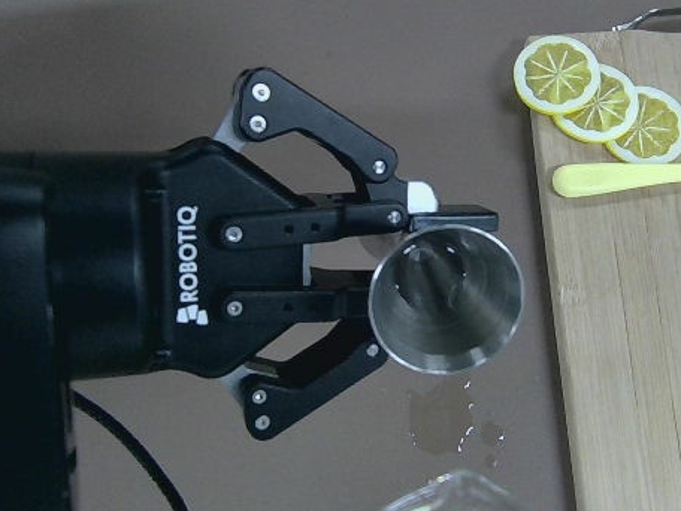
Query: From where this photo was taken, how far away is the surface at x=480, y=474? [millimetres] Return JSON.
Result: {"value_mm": 433}
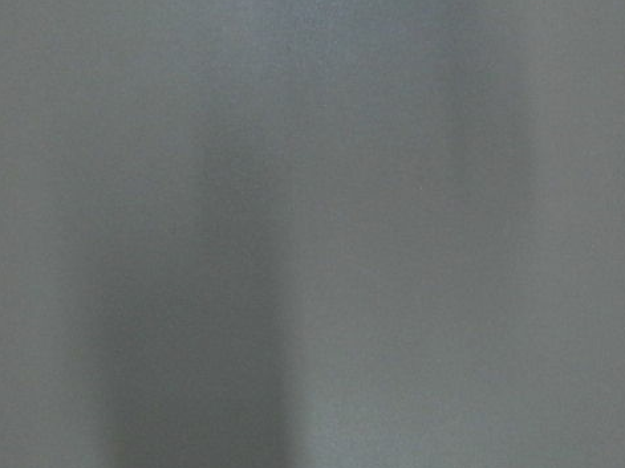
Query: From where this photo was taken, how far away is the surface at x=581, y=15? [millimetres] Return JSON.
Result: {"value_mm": 301}
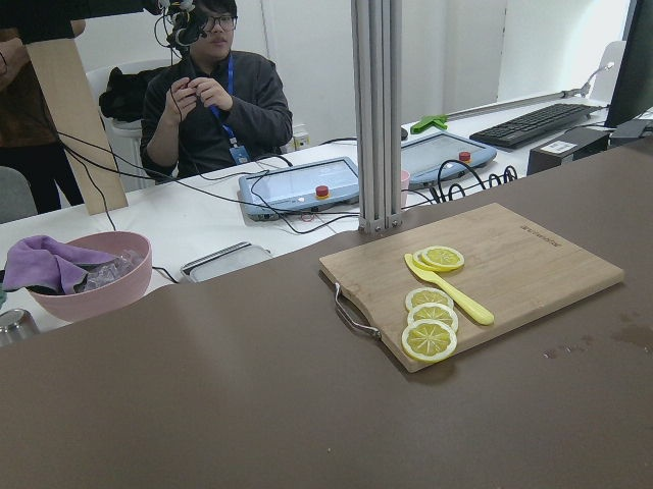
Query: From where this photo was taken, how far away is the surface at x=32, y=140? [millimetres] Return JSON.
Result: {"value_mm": 1403}
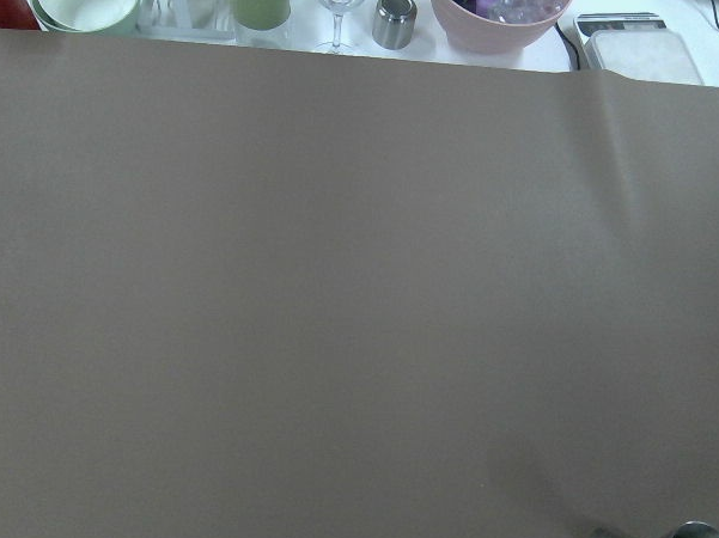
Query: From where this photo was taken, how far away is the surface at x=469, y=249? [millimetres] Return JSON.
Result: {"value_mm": 558}
